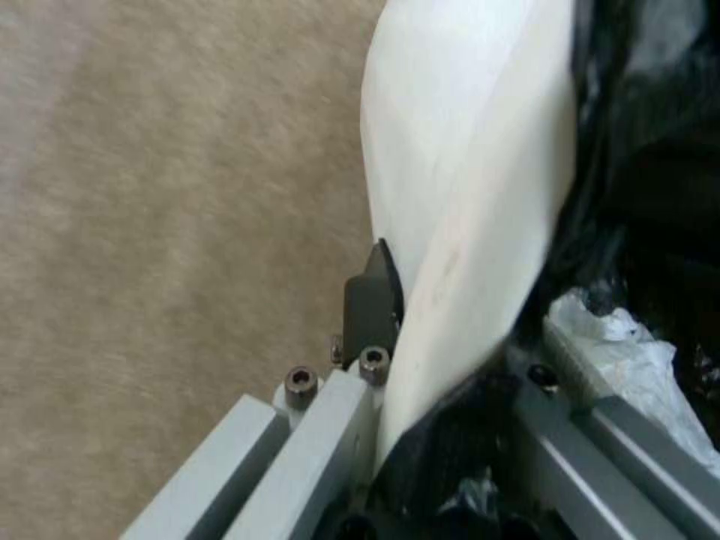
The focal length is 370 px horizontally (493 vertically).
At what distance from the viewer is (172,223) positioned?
30.2 cm

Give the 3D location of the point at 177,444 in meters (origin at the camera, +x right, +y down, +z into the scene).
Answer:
(-0.133, 0.096, 0.266)

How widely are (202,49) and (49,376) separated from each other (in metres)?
0.241

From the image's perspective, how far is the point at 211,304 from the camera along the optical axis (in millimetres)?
293

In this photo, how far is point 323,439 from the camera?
80mm

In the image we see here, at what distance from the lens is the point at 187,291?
0.292 m

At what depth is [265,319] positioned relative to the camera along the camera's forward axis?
29.8cm

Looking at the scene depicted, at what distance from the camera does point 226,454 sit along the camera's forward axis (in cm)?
7.8

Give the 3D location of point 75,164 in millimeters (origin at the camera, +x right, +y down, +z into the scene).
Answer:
(-232, -64, 298)

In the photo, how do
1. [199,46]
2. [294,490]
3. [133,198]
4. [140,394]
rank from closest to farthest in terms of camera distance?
1. [294,490]
2. [140,394]
3. [133,198]
4. [199,46]

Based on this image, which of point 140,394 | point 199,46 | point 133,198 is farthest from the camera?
point 199,46

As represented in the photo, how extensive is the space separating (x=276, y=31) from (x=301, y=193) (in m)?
0.135

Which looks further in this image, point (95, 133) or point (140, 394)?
point (95, 133)

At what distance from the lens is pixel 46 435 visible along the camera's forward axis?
25.4 centimetres

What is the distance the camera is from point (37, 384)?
260mm

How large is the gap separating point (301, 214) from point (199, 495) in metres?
0.264

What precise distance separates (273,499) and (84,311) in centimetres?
28.3

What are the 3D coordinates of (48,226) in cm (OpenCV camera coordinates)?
(-24.3, -2.4, 28.4)

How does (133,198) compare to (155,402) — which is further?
(133,198)

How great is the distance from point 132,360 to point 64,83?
193 mm

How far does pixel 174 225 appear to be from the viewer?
30.2 cm

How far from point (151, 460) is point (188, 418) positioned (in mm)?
31

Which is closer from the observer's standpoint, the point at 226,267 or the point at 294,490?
the point at 294,490
